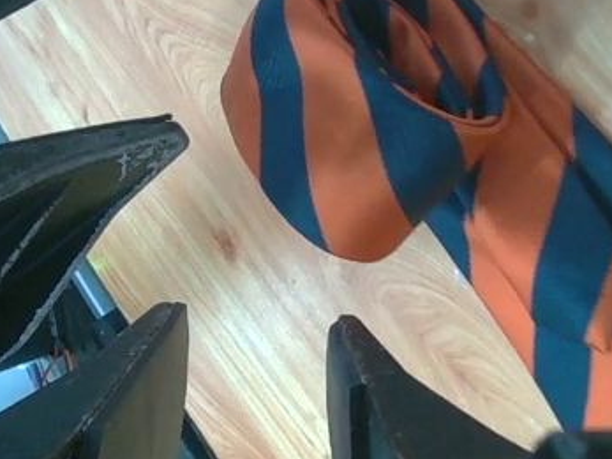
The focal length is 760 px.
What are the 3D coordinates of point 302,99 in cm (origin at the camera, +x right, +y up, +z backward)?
(-0.1, 3.3, -19.6)

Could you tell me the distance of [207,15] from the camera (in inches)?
12.10

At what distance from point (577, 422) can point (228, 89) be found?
0.137 metres

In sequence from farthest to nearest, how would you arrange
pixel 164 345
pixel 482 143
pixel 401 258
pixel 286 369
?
pixel 286 369 > pixel 401 258 > pixel 482 143 > pixel 164 345

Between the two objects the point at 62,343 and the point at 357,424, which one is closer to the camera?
the point at 357,424

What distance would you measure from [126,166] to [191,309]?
0.188 meters

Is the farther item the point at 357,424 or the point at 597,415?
the point at 597,415

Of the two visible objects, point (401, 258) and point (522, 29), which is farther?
point (401, 258)

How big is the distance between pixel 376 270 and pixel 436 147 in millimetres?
97

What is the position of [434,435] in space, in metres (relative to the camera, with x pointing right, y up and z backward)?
(0.014, -0.022, -0.083)

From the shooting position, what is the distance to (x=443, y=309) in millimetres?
253

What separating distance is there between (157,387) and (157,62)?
10.03 inches

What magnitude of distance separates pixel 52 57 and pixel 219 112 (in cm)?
15.9

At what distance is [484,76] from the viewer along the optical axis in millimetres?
203

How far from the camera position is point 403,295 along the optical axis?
26.5 centimetres

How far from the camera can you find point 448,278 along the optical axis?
0.812 feet

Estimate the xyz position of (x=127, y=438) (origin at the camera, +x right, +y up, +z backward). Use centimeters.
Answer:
(-2.3, -2.6, -9.5)

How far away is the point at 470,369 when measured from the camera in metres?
0.250

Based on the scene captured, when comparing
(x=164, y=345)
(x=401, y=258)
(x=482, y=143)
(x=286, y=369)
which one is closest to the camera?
(x=164, y=345)

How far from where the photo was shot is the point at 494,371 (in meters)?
0.242

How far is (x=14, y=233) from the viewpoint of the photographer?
18.2 cm

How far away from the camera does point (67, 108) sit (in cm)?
42.6

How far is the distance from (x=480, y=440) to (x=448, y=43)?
15.3cm
